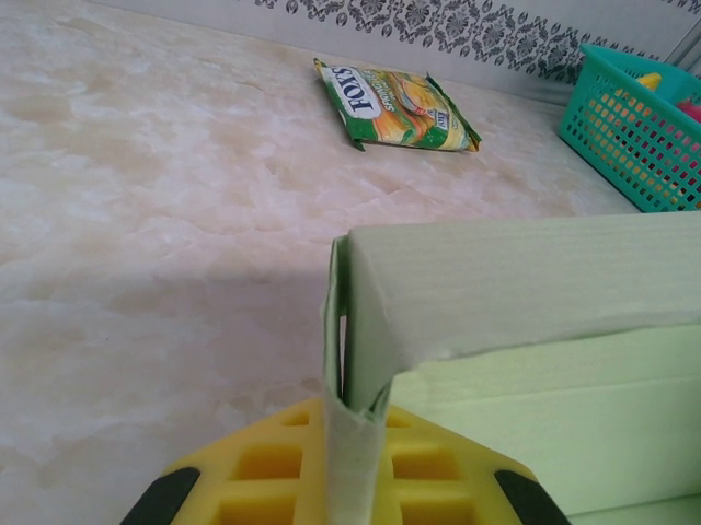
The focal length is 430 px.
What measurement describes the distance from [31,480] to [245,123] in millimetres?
288

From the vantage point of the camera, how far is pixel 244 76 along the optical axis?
1.366ft

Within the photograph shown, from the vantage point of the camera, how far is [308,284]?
10.37 inches

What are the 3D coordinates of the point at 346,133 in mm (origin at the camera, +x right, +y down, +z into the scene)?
(3, -123, 402)

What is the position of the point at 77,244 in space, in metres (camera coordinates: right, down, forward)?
(-0.143, -0.012, 0.230)

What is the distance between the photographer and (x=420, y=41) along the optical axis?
0.539 m

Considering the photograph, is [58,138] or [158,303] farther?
[58,138]

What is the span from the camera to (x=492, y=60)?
0.588m

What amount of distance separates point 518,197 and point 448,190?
0.086 m

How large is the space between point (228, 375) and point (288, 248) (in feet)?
0.320

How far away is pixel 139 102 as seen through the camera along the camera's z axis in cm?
33.4

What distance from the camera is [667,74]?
611 millimetres

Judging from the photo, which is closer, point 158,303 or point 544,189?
point 158,303

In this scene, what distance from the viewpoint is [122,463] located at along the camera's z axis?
170 millimetres

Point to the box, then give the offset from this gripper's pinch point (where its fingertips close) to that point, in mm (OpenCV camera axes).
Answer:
[516, 284], offset (24, -32, -32)

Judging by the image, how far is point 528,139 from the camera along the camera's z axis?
0.538 m

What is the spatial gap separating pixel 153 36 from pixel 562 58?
0.546 metres

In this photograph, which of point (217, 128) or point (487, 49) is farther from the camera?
point (487, 49)
